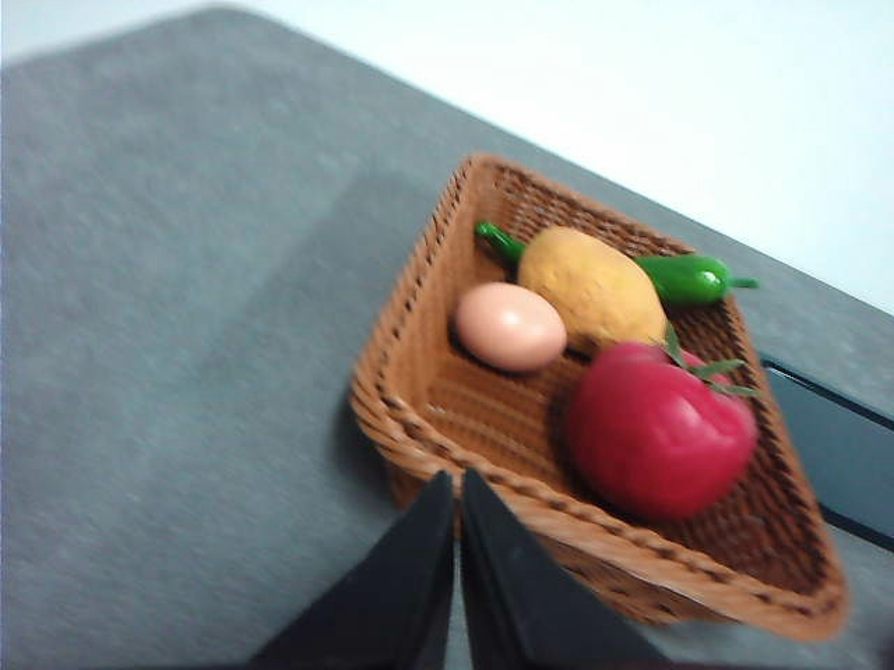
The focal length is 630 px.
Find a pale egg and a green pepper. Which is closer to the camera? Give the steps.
Pale egg: pixel (510, 324), depth ≈ 31.0 cm
Green pepper: pixel (682, 277), depth ≈ 39.5 cm
Depths: 31.0 < 39.5
Closer: pale egg
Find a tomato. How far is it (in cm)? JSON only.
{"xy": [658, 434], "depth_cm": 24.6}
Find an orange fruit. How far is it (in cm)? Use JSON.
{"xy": [592, 285], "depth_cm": 34.2}
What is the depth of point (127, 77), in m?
0.433
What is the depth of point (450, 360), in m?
0.322
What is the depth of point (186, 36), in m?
0.530
